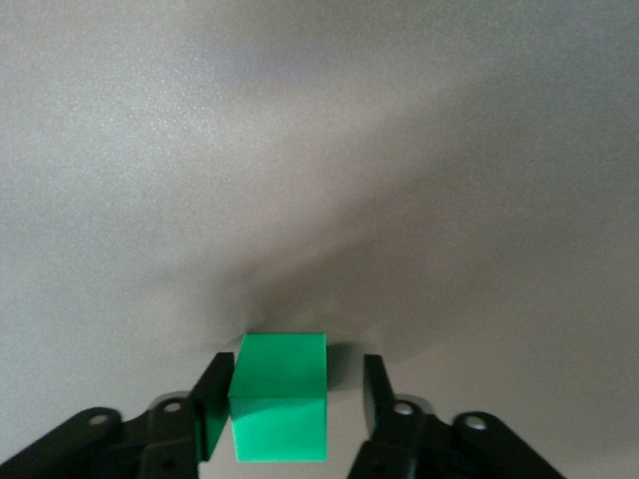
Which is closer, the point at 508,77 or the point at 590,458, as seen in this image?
the point at 508,77

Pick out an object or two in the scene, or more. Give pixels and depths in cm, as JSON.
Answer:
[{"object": "green cube", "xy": [280, 394], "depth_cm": 13.1}]

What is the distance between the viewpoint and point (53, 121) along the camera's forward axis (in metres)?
0.126

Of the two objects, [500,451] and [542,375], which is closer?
[500,451]

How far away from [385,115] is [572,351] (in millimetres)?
125

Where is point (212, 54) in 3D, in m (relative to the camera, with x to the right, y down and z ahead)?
(-0.034, -0.058, 0.117)

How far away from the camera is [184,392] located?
15.2 cm

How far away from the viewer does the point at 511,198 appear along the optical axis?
134mm

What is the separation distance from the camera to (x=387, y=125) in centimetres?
12.5

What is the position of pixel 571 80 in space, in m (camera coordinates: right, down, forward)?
(0.077, -0.050, 0.118)

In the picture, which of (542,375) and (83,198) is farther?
(542,375)

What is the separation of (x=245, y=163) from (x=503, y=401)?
5.91 inches

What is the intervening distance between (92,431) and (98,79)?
104 millimetres

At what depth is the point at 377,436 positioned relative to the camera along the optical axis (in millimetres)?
98

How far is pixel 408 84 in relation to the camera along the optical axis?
0.392 feet

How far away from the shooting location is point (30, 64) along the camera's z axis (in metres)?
0.119

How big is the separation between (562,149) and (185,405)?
14.5 cm

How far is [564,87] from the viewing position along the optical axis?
119 millimetres
